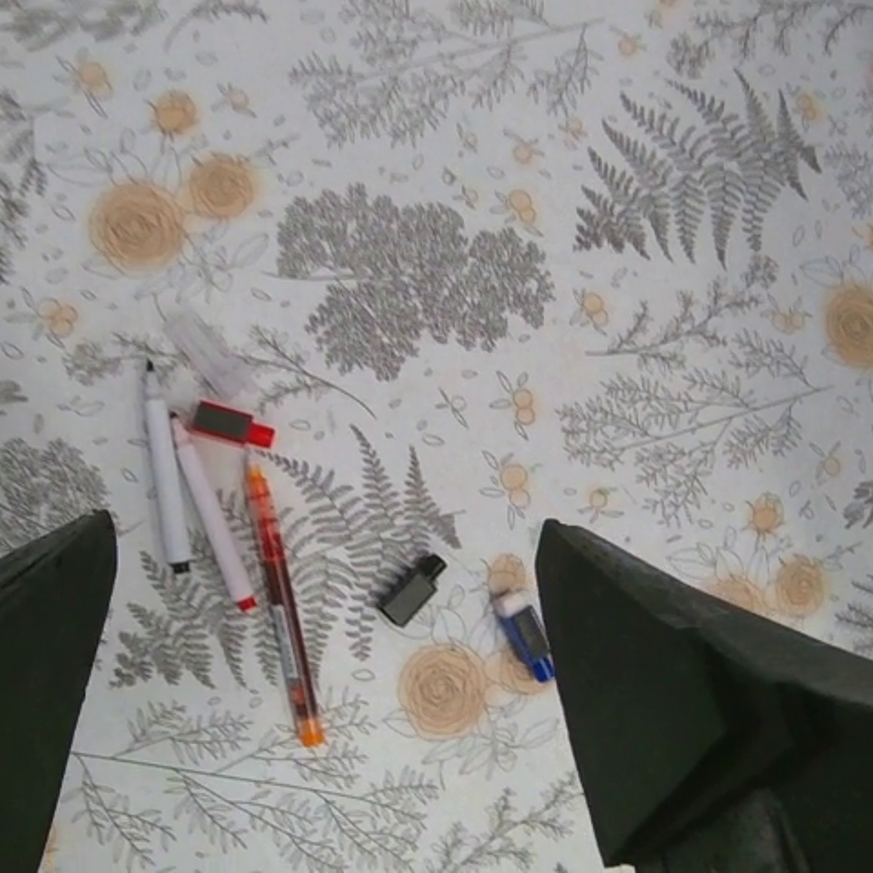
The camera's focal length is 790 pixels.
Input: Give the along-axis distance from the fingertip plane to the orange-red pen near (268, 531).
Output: 97 millimeters ahead.
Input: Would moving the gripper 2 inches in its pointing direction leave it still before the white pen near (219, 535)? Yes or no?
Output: Yes.
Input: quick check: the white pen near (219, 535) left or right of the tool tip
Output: left
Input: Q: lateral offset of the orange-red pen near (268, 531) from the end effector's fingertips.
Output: Approximately 24 millimeters left.
